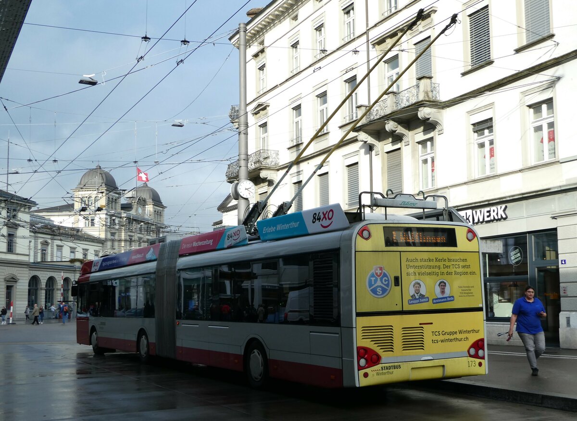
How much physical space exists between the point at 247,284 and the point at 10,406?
4434 millimetres

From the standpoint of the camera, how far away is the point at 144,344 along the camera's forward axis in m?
18.0

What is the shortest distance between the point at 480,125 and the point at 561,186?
4.15 m

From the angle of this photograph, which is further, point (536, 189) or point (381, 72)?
point (381, 72)

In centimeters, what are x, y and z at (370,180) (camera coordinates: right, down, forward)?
(316, -114, 2675)

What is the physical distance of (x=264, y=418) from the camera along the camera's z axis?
368 inches

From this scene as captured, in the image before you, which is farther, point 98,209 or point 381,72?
point 98,209

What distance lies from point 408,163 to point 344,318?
1560 cm

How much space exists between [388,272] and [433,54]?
15.2 meters

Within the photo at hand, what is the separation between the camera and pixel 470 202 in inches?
846

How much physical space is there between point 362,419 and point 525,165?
12.6 metres

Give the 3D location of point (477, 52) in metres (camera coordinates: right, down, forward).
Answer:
(5.92, -4.94, 21.72)

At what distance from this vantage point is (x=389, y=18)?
25547mm

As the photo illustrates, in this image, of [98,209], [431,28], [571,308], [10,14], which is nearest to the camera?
[10,14]

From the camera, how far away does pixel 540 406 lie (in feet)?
32.5

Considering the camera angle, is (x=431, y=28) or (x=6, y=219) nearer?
(x=431, y=28)

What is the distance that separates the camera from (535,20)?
19578 millimetres

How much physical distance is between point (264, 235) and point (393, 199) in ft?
8.83

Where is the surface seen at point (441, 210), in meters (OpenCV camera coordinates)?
(2.73, 0.00, 12.38)

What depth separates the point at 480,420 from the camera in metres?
8.86

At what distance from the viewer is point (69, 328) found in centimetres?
4772

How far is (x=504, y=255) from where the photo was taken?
67.6ft

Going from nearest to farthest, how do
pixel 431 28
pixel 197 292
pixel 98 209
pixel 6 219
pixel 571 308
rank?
pixel 197 292
pixel 571 308
pixel 431 28
pixel 98 209
pixel 6 219
